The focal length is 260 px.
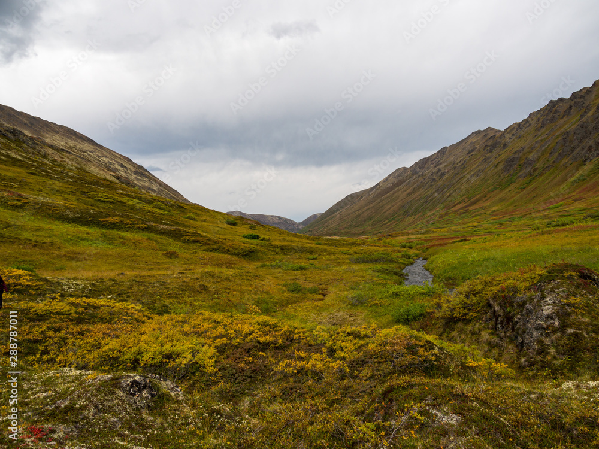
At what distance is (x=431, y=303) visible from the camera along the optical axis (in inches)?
976

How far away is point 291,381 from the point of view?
13070 mm

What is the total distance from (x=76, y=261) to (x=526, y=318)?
44.5 metres

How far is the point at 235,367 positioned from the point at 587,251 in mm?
38429

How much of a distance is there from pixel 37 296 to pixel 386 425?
80.8 feet

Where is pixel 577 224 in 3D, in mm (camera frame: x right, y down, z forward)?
(63101, 68, 58125)

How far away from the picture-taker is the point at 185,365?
14.0 meters

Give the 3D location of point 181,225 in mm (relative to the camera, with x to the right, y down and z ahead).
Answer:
(-29923, 379, 64688)

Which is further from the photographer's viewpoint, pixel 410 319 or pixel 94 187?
pixel 94 187

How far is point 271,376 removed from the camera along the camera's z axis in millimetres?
13812

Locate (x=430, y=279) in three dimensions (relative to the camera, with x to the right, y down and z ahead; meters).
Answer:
(21.08, 8.83, 41.19)

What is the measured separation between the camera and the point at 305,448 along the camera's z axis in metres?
8.27

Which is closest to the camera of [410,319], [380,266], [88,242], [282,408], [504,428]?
[504,428]

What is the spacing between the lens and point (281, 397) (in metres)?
11.9

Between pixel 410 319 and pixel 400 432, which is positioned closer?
pixel 400 432

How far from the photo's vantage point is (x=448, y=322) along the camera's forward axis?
20.1 metres

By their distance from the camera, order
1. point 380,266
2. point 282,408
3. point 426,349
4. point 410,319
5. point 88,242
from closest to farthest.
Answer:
point 282,408, point 426,349, point 410,319, point 88,242, point 380,266

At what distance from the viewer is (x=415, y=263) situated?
5884cm

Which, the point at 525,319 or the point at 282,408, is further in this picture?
the point at 525,319

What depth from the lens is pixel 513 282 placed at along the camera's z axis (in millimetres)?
18000

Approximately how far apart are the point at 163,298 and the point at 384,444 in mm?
23103

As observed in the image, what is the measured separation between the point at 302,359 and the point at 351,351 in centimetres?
304

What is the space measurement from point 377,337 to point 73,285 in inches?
1012
